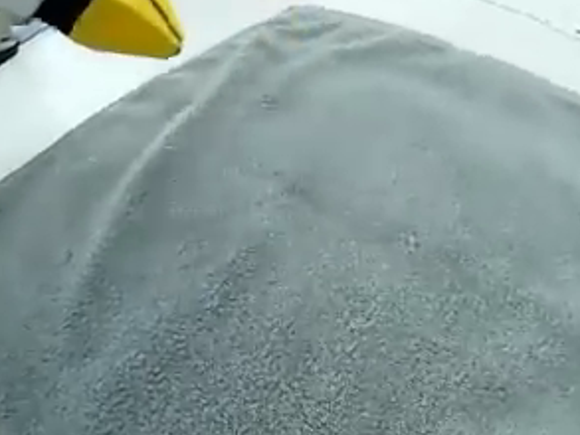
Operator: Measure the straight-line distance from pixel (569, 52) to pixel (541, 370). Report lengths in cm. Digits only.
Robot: 31.7
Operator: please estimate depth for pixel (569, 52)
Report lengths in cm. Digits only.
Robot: 29.6
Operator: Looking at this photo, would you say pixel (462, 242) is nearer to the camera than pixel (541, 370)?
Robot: No.
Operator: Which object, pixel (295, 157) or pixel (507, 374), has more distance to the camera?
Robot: pixel (295, 157)
